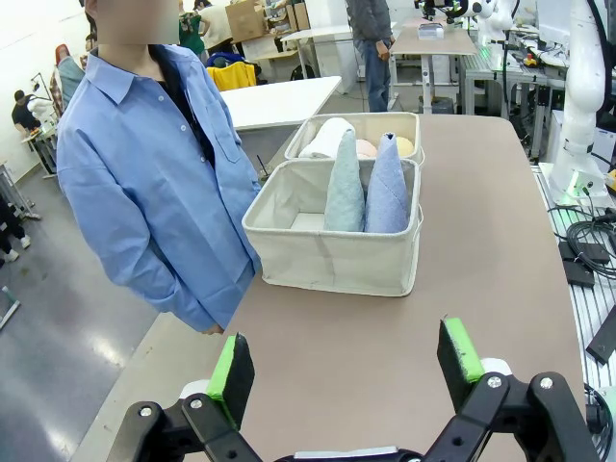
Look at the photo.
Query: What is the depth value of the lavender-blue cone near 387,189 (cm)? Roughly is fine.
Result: 58 cm
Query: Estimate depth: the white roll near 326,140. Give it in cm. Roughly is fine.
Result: 76 cm
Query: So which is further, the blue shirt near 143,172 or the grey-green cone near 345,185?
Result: The grey-green cone
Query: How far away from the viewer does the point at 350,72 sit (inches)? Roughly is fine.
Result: 150 in
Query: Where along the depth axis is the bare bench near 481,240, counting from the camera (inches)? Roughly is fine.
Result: 25 in
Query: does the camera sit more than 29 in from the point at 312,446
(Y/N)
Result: N
